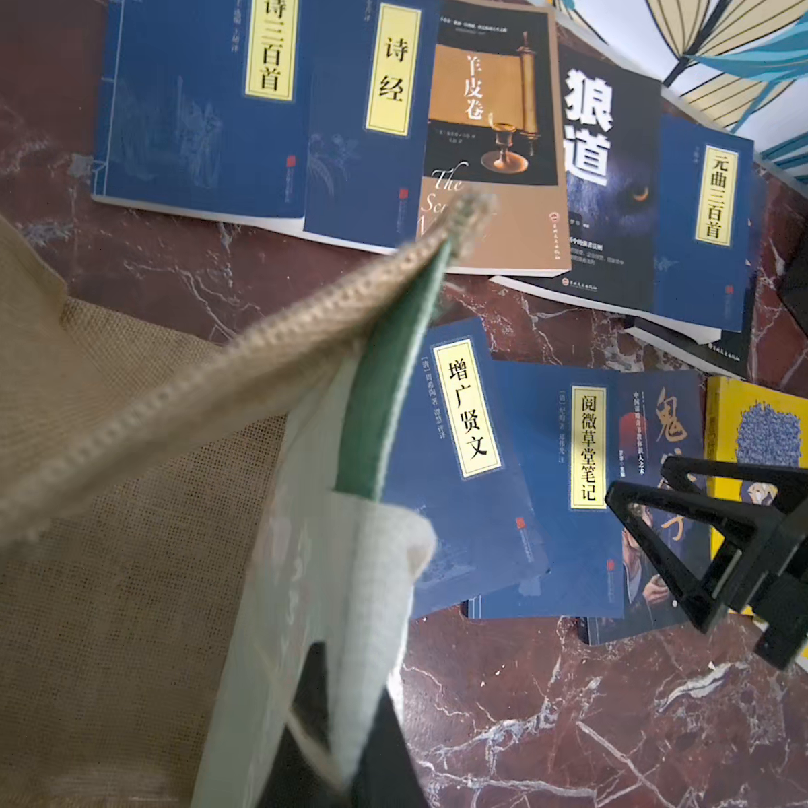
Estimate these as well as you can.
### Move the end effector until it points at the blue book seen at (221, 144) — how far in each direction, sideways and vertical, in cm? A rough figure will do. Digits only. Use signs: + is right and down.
-7, -10

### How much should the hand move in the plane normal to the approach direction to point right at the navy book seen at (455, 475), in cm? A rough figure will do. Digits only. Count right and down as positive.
+9, +11

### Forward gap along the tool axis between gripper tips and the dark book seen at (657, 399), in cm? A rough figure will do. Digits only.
30

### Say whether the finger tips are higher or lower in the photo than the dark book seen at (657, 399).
lower

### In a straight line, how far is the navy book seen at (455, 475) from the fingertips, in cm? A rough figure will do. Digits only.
26

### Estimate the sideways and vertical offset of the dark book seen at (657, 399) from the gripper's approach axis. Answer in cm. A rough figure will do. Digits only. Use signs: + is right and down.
+29, +9

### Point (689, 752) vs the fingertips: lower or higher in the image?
lower

